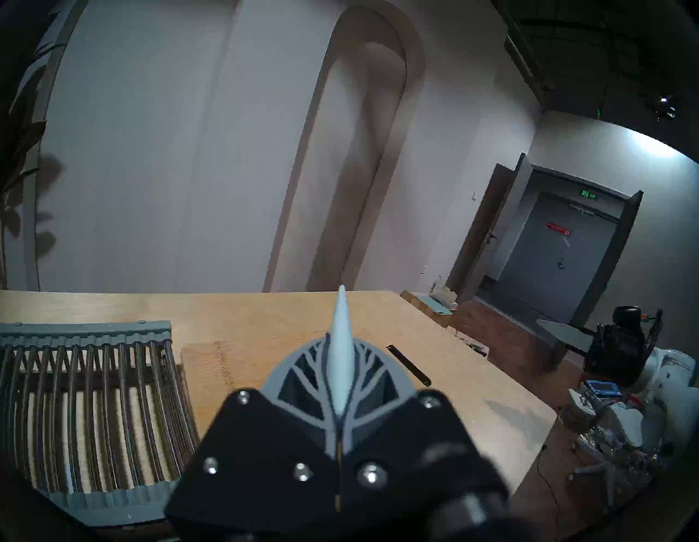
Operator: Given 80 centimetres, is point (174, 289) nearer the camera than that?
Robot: No.
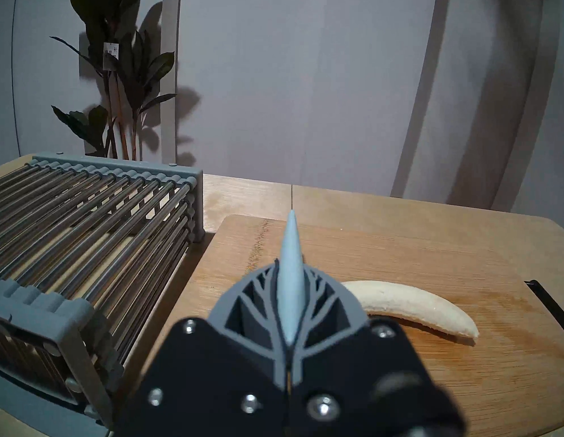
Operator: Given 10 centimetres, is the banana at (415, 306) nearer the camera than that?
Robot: No.
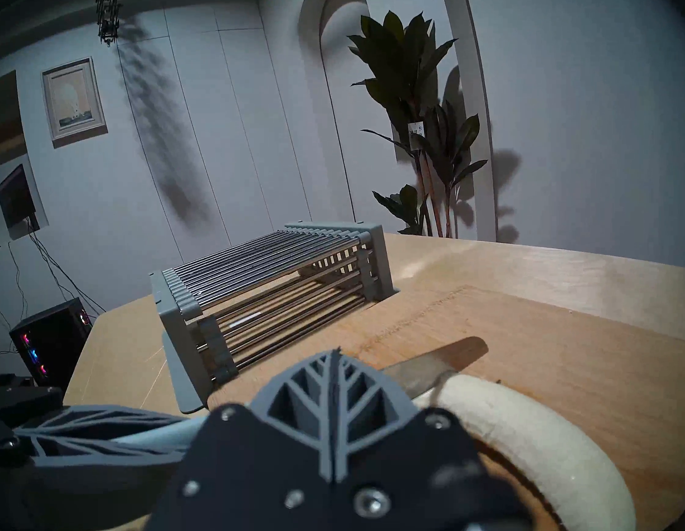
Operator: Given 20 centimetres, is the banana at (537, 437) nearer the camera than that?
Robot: Yes.
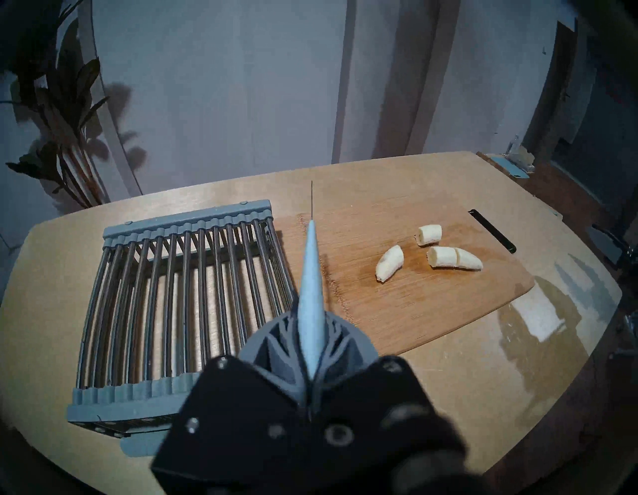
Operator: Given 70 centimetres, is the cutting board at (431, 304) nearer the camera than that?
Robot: Yes.
